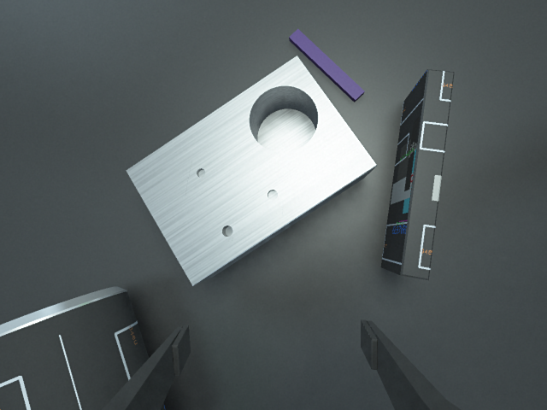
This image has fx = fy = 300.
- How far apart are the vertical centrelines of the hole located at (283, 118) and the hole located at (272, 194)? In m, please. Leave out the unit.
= 0.043
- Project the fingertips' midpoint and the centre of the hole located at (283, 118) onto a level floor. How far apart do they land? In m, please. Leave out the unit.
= 0.109
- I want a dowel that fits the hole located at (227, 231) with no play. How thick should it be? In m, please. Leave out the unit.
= 0.006
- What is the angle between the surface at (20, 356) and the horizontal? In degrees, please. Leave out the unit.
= 17
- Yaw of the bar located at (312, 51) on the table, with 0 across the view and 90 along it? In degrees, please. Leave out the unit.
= 48
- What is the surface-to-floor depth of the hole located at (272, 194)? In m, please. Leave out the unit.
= 0.004
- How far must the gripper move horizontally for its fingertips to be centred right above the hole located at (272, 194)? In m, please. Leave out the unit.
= 0.067
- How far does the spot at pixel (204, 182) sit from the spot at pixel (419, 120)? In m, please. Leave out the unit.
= 0.119
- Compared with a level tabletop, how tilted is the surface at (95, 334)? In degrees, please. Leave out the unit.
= 64
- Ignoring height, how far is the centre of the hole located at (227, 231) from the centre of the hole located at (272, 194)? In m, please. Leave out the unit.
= 0.031
